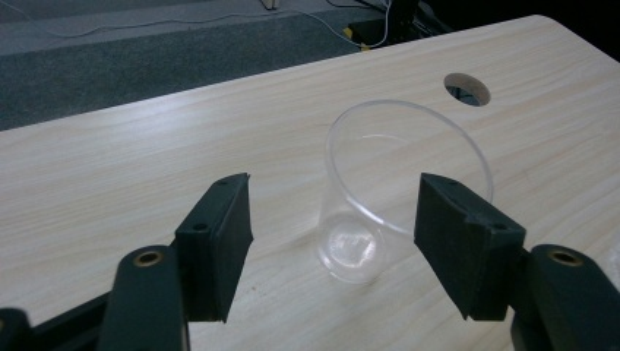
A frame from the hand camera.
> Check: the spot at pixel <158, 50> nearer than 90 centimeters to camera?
No.
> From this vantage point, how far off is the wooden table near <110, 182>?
20.7 centimeters.
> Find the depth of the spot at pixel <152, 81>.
115.5 centimeters.
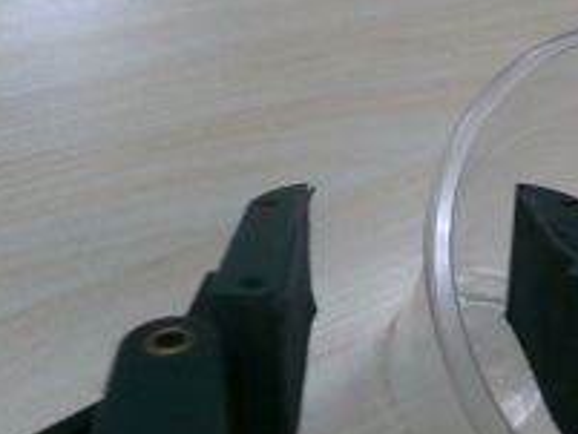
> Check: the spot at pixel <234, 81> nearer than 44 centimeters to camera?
Yes.
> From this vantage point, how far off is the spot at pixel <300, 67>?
19.8 centimeters.
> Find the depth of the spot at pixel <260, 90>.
19.3 centimeters.
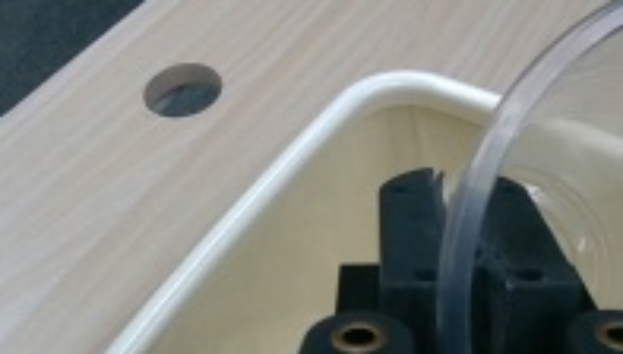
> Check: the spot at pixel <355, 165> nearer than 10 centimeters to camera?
No.
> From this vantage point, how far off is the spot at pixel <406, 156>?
25.4 centimeters.
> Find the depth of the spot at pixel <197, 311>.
18.5 centimeters.
